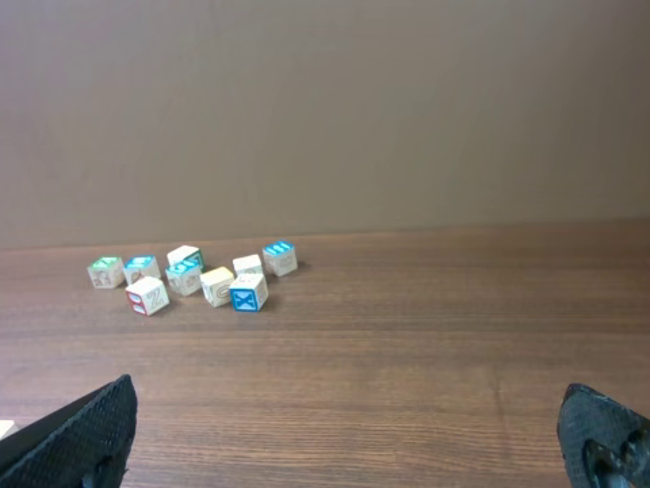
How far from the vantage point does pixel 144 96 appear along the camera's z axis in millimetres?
593

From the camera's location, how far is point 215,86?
0.574 meters

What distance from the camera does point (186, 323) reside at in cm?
47.1

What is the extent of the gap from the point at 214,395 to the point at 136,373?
0.089 metres

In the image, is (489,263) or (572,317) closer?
(572,317)

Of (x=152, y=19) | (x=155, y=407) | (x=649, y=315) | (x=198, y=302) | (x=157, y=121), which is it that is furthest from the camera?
(x=157, y=121)

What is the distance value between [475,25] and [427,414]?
17.06 inches

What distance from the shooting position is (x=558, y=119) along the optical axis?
53.3 centimetres

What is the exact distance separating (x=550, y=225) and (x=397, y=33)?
32.2 centimetres

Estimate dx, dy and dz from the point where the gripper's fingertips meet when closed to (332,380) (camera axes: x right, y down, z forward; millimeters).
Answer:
(2, 79, 271)

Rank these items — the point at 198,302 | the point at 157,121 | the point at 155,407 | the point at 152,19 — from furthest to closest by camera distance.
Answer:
the point at 157,121 > the point at 152,19 > the point at 198,302 > the point at 155,407

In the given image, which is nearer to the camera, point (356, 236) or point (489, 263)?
point (489, 263)

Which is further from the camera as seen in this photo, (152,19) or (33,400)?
(152,19)

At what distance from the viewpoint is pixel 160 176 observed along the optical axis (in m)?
0.642

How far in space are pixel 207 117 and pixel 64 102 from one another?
0.200m

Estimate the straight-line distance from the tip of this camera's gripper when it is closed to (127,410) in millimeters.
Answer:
46

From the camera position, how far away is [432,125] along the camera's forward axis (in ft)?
1.830

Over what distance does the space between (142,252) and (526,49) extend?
1.910ft

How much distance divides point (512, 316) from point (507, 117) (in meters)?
0.268

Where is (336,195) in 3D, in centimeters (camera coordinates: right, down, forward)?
(1.7, -6.8, 61.9)

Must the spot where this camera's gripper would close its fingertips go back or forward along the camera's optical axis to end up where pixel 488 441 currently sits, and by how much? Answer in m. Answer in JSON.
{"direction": "forward", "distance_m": 0.197}

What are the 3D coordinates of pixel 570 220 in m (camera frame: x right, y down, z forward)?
(0.340, -0.033, 0.587)

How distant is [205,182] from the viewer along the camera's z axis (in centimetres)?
63.6

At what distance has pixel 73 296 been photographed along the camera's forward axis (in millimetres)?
556

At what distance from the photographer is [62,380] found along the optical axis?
408mm

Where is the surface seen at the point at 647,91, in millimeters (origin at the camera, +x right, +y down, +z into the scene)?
(390, -184, 505)

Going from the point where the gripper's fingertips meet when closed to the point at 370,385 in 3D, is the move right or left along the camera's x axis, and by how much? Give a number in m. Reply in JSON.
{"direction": "right", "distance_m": 0.032}
